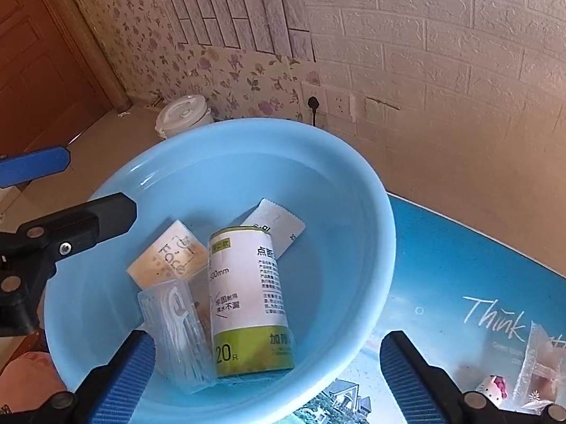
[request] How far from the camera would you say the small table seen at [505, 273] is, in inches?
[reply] 9.2 in.
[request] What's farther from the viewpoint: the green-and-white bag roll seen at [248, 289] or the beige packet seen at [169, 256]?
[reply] It would be the beige packet.
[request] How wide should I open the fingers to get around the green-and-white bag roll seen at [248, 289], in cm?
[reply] That'd be about 4.4 cm.
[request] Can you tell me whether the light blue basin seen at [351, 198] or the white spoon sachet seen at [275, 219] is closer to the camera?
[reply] The light blue basin is closer.
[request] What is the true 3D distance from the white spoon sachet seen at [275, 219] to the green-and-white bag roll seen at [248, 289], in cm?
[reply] I get 12.7 cm.
